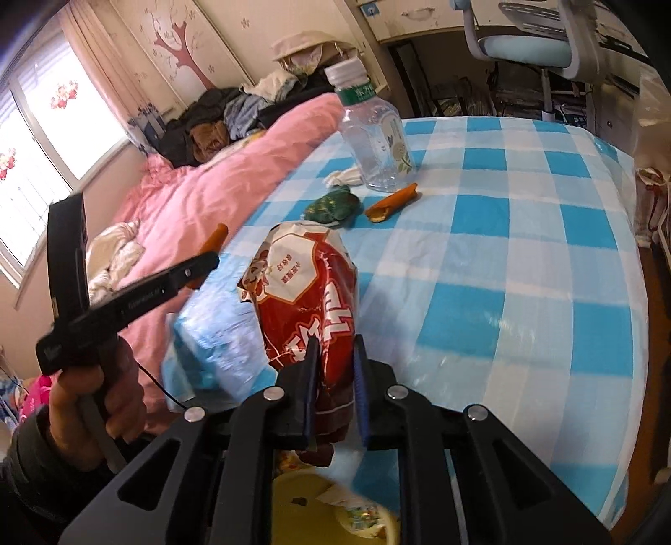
lens-to-spot at pixel 134,384 distance - 14.6 cm
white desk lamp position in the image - not in this picture
